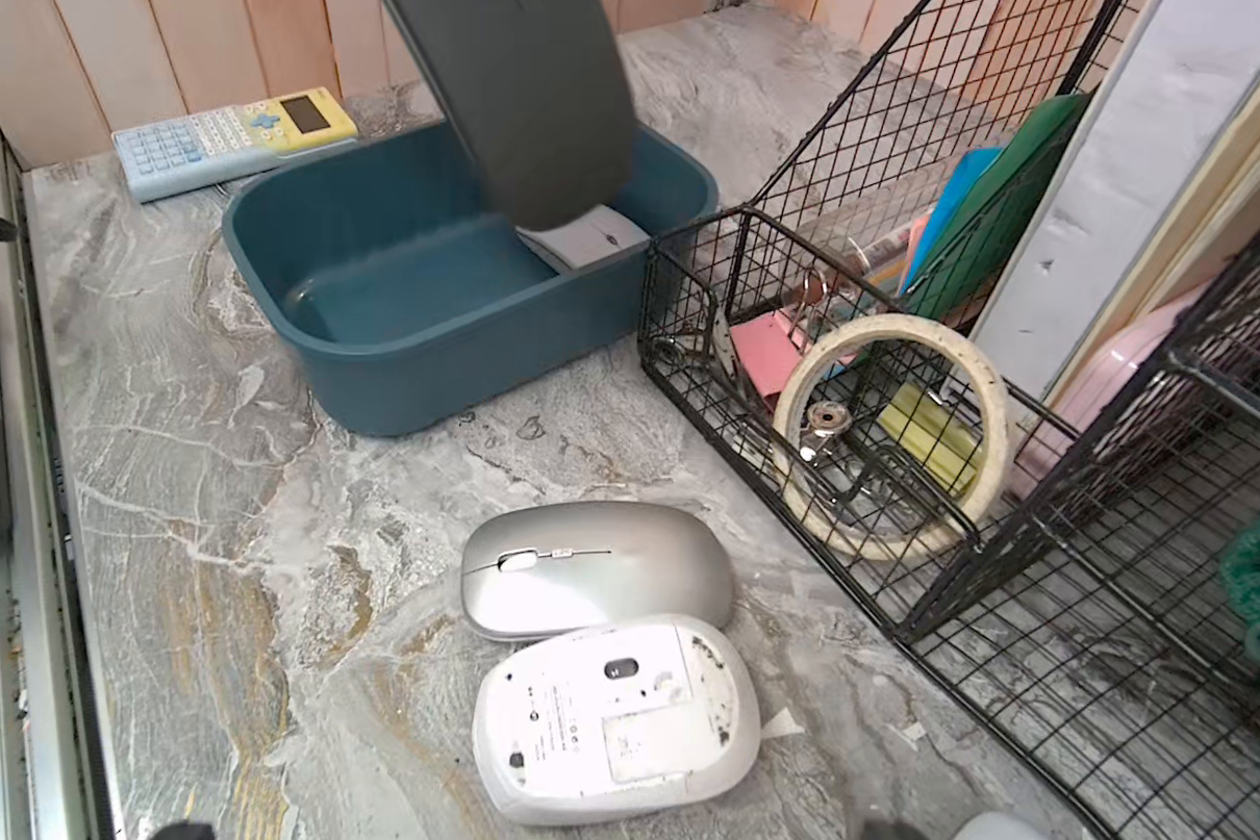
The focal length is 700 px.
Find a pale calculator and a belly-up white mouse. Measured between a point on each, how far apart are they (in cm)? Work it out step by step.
Pale calculator: pixel (197, 150), depth ≈ 50.4 cm
Belly-up white mouse: pixel (613, 727), depth ≈ 23.6 cm
Difference in the image plane ≈ 40.0 cm
Depth difference = 50.4 − 23.6 = 26.8 cm
Distance = √(difference in the image plane² + depth difference²) = √(40.0² + 26.8²) = 48.1 cm
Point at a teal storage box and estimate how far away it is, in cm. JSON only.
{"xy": [384, 224], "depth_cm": 42.4}
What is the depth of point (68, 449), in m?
0.352
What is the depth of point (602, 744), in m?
0.234
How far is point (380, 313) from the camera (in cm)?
41.2
